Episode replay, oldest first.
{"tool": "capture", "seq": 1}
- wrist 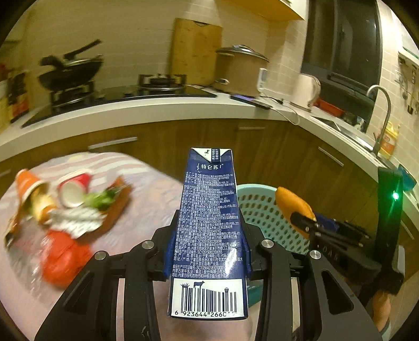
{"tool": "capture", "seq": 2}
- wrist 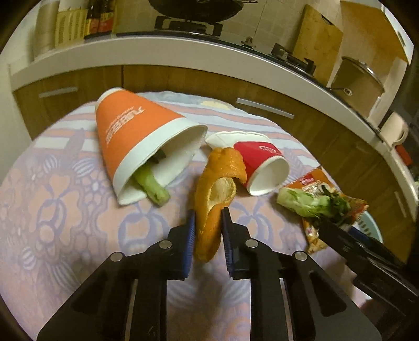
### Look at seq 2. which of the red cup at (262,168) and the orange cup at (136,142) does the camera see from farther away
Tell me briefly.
The red cup sits farther back.

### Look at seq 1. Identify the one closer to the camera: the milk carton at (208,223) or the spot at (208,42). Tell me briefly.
Pretty sure it's the milk carton at (208,223).

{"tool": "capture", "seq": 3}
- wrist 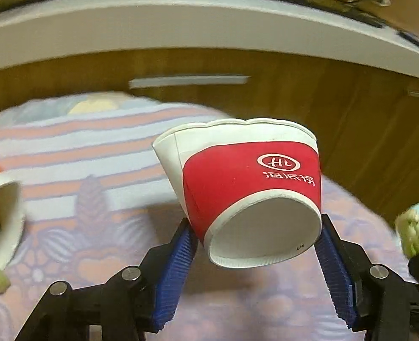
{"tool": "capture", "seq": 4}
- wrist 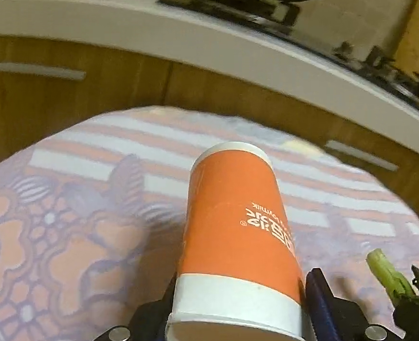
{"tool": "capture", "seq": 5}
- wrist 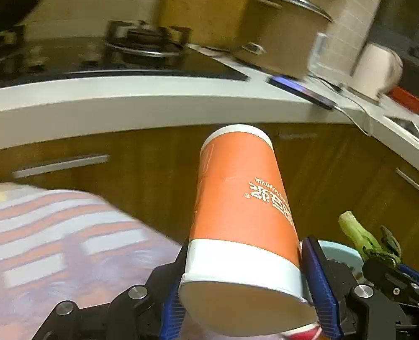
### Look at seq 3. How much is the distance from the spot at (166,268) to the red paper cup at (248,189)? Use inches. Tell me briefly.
Straight line: 1.6 inches.

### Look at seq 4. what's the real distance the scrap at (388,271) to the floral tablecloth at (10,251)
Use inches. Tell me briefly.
I'd say 10.0 inches.

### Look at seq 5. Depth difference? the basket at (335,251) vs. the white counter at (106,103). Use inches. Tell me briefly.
Roughly 3.8 inches farther from the camera.

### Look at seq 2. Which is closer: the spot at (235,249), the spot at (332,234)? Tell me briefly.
The closer one is the spot at (235,249).

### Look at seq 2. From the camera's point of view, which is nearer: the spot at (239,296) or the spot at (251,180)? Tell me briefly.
The spot at (239,296).

